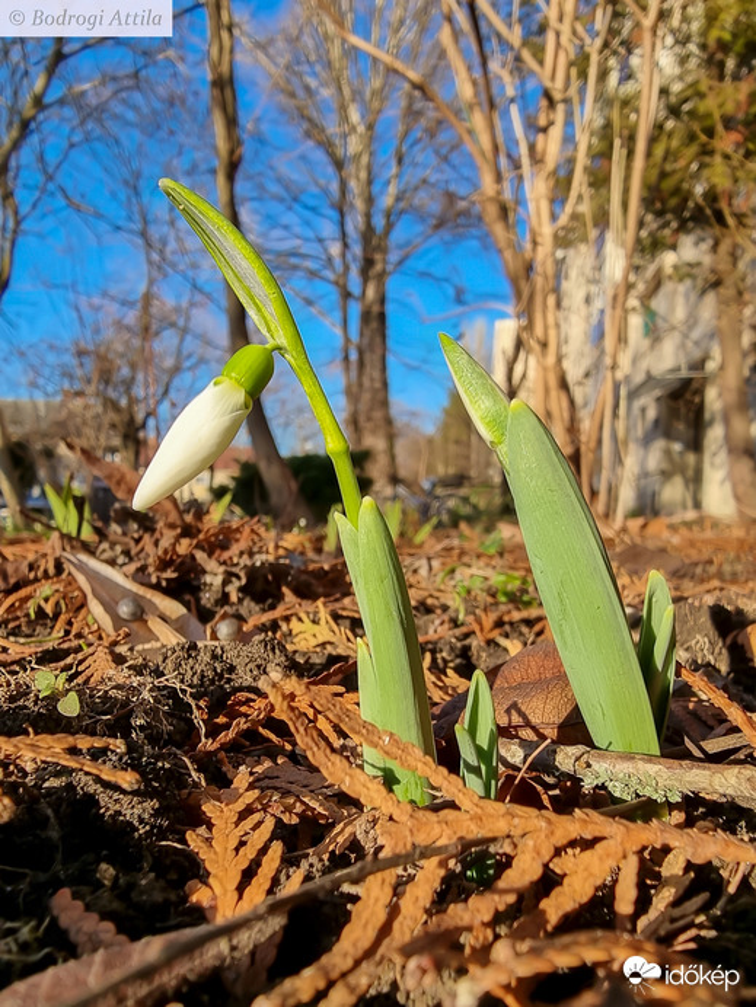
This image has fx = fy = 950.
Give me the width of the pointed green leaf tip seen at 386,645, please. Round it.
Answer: 1 cm
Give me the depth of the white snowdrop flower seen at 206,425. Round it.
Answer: 14 cm
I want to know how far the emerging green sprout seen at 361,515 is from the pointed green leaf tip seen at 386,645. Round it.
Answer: 2 cm
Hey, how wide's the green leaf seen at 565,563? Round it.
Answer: 1 cm
